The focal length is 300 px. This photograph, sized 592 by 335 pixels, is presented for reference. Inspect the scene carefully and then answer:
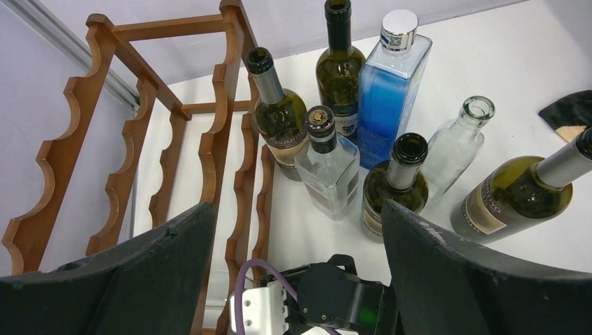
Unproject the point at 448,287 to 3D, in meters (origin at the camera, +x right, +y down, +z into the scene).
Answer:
(0.039, 0.032, 0.080)

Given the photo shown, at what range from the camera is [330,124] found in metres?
0.294

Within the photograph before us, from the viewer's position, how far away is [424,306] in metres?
0.096

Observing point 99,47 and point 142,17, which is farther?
point 142,17

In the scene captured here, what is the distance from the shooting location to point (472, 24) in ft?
2.135

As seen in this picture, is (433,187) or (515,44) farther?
(515,44)

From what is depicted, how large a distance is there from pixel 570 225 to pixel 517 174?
261 millimetres

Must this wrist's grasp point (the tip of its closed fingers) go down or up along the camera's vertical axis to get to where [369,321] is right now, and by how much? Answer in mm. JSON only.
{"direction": "down", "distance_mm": 125}

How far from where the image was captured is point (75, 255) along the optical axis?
20.34 inches

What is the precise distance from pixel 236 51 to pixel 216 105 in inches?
3.42

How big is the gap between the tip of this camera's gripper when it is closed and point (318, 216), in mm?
400

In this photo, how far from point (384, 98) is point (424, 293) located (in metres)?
0.292

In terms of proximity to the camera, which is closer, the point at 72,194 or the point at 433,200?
the point at 433,200

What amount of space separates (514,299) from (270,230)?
50.8 cm

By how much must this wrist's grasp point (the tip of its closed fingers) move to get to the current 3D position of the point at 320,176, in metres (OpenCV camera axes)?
(0.026, -0.008, 0.216)

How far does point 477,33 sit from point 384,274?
544 mm

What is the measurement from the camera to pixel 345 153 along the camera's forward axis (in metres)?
0.367

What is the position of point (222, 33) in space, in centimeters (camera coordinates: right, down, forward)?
(-16.4, -28.0, 62.6)

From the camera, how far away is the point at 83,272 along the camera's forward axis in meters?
0.066

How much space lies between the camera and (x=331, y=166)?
360 millimetres

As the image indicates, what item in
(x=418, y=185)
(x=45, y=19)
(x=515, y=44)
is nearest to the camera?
(x=418, y=185)

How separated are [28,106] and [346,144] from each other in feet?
1.673

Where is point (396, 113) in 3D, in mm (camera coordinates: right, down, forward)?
(118, -67, 370)

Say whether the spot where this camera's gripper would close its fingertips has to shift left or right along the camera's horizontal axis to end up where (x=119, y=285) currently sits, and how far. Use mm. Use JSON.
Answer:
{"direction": "left", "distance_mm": 40}

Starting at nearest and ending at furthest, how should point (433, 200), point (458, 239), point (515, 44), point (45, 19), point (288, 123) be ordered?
point (458, 239) → point (288, 123) → point (433, 200) → point (45, 19) → point (515, 44)

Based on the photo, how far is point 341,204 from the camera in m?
0.457

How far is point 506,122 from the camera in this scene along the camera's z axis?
554 mm
